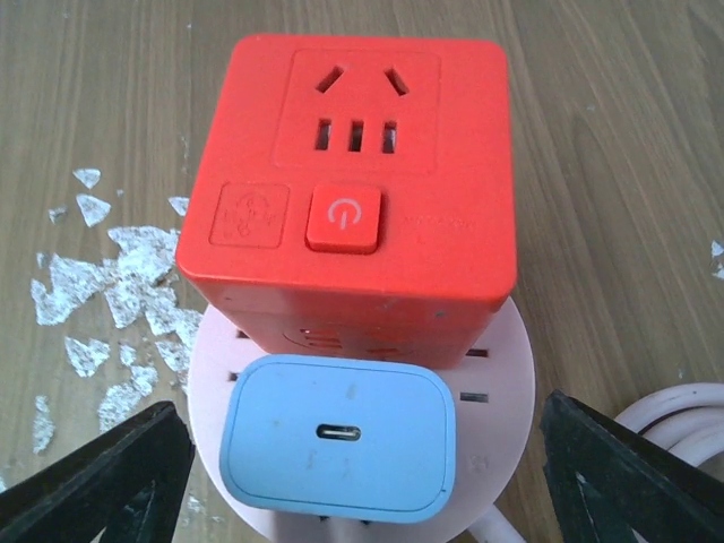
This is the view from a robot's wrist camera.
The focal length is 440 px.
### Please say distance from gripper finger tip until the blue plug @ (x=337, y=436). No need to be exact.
15 mm

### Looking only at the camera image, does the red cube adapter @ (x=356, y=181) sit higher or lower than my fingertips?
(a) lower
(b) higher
b

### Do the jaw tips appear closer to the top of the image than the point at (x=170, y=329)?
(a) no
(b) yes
a

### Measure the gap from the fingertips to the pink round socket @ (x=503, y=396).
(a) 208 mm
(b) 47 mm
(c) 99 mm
b

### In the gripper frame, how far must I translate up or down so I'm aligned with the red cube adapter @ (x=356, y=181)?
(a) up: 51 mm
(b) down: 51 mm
a

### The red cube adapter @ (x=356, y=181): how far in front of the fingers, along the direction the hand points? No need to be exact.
8 mm

